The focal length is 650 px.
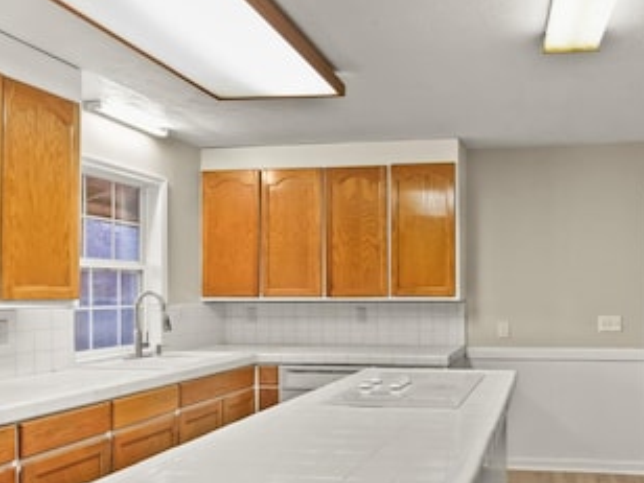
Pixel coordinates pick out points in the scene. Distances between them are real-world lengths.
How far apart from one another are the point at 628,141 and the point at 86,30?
11.2ft

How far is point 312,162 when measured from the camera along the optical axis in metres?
4.82

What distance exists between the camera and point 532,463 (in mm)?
4409

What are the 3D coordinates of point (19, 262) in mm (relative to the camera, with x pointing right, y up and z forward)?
(-1235, -107, 3048)

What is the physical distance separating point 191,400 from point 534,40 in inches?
98.9

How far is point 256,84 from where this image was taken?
3.34 m

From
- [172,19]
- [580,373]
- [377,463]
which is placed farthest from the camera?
[580,373]

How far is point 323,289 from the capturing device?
469 cm

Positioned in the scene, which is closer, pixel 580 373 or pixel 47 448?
pixel 47 448

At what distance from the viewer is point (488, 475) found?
1977mm

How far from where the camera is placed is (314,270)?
4.71 meters

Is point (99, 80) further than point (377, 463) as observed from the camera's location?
Yes

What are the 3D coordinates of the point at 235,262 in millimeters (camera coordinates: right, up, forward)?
(-594, -168, 4938)

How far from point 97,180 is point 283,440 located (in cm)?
305

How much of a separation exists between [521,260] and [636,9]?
2.52 m

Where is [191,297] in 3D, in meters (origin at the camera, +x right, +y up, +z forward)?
(-0.91, -0.43, 4.99)

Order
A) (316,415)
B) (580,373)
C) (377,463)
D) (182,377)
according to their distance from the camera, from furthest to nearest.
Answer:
(580,373) > (182,377) > (316,415) > (377,463)

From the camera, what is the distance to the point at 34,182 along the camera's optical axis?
314cm

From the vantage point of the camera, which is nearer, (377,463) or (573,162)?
(377,463)

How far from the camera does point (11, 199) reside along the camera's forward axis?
3023 mm

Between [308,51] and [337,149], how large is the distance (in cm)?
189

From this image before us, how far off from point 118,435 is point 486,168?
3096mm

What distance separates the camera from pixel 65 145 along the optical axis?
10.9 feet
